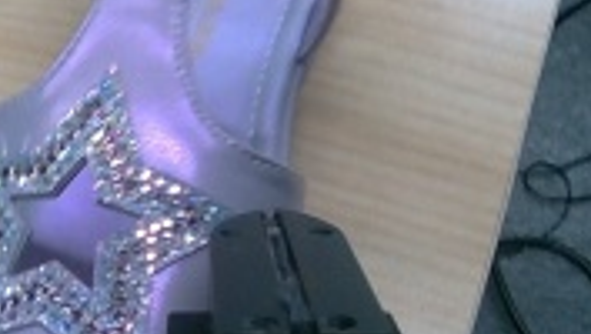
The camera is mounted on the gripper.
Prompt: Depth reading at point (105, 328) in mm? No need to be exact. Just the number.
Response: 101

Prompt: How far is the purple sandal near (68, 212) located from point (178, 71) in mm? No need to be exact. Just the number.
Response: 35

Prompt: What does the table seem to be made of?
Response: It seems to be made of light wood or a wood-look laminate.

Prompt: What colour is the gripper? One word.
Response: Black

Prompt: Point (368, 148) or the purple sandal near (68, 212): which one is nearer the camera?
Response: purple sandal near (68, 212)

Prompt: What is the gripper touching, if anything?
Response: Possibly the shoe; it's hard to tell

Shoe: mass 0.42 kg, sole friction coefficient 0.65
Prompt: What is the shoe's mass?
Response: 0.42 kg

